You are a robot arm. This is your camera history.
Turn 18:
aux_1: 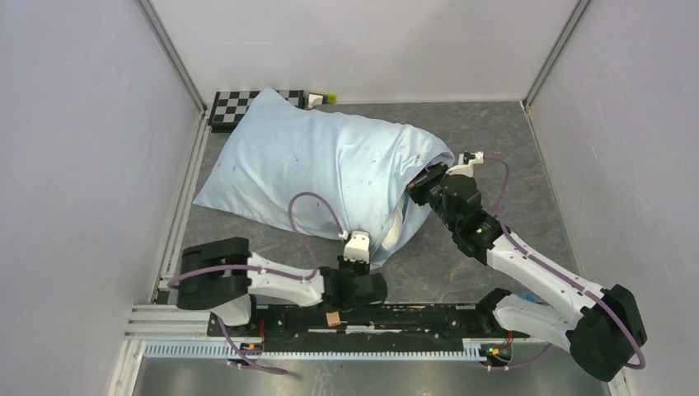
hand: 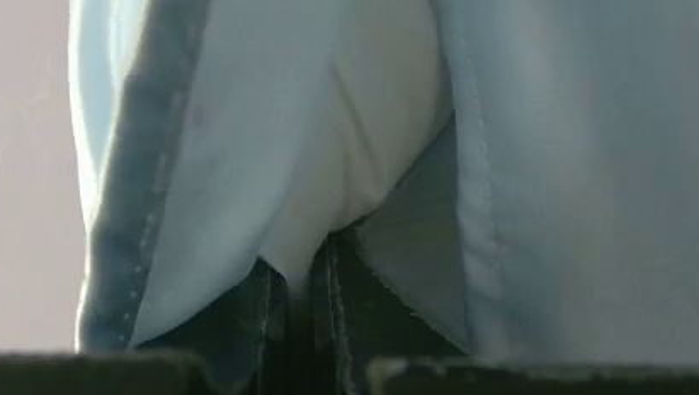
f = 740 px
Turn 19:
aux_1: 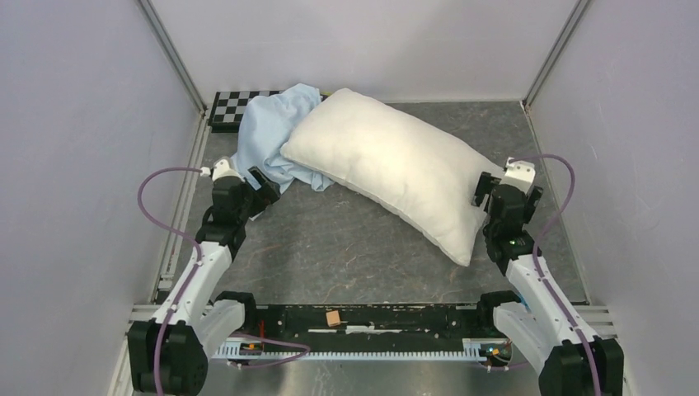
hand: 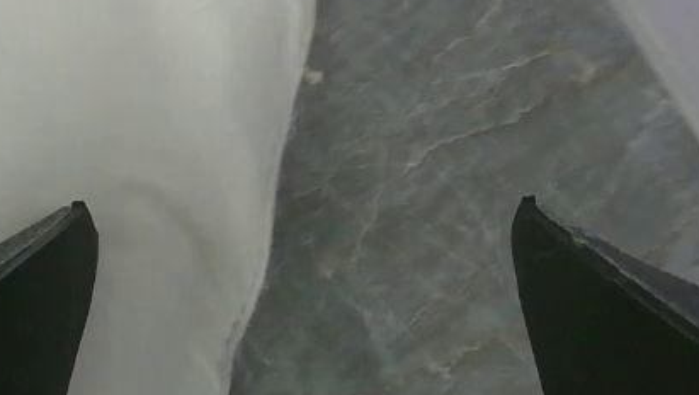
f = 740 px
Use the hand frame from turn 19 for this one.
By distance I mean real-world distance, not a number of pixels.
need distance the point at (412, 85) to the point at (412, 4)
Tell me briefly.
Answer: About 4.2 cm.
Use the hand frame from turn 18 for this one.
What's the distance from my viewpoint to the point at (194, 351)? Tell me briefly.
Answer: About 8.0 cm.
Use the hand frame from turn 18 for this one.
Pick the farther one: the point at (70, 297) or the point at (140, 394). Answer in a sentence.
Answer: It's the point at (70, 297).
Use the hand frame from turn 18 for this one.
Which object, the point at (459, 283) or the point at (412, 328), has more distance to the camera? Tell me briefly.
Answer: Probably the point at (459, 283).
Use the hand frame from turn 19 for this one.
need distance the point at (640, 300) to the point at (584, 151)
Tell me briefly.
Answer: Straight line: 24.1 cm.
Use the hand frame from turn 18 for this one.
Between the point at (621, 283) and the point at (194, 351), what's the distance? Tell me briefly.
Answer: Close to 10.2 cm.
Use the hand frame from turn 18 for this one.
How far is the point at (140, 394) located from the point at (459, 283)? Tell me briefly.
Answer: ~11.3 cm
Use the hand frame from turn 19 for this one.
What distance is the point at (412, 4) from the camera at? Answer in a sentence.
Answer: It's 33.5 cm away.
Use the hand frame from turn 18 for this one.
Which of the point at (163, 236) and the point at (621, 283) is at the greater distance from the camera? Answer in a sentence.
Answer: The point at (621, 283) is more distant.
